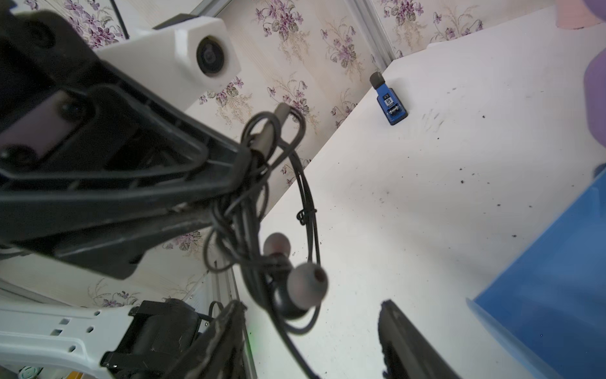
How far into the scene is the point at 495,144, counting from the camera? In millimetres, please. 268 mm
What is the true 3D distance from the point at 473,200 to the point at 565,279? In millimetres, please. 99 mm
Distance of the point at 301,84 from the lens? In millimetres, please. 611 mm
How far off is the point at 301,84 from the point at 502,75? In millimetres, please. 434 mm
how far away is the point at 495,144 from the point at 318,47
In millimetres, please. 505 mm
